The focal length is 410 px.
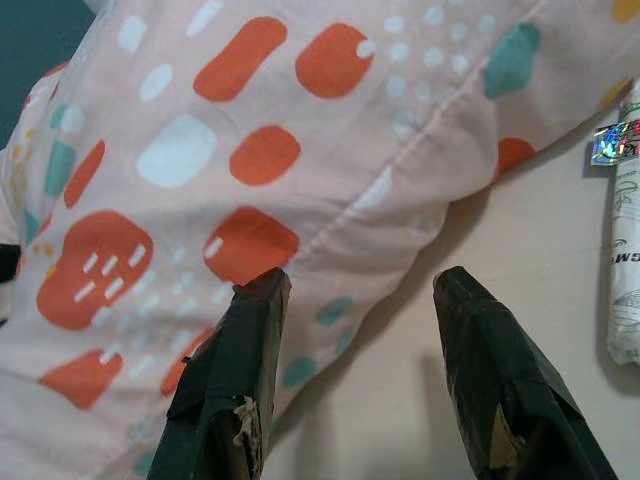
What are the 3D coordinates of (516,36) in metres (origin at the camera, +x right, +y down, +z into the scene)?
(0.070, -0.071, 0.143)

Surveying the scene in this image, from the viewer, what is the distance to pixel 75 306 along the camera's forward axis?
131mm

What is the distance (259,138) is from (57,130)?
11.2cm

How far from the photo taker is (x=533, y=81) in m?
0.16

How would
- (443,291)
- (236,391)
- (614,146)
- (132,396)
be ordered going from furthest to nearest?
1. (614,146)
2. (132,396)
3. (443,291)
4. (236,391)

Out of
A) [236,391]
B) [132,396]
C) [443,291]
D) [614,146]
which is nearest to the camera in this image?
[236,391]

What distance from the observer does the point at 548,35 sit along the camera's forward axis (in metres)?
0.15

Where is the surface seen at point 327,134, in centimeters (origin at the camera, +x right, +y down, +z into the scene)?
(0.2, -3.2, 13.1)

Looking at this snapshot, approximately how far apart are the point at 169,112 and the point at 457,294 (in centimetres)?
11.3

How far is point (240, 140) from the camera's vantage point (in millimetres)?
134

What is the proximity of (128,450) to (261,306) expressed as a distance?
86 millimetres

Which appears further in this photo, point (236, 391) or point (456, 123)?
point (456, 123)

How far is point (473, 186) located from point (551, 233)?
39 millimetres

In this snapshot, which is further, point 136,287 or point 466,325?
point 136,287

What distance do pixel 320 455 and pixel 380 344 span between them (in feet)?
0.18

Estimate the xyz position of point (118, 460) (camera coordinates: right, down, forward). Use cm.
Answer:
(-6.4, 7.2, 12.7)

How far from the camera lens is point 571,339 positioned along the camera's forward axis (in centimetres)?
14.4

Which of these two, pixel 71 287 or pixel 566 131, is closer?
pixel 71 287

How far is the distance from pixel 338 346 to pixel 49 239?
117 mm

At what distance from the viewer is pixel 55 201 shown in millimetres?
168

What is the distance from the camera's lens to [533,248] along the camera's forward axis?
0.17 m

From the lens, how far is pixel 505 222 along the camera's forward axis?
18.6 cm

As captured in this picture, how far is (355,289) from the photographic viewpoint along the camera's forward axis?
0.493 ft
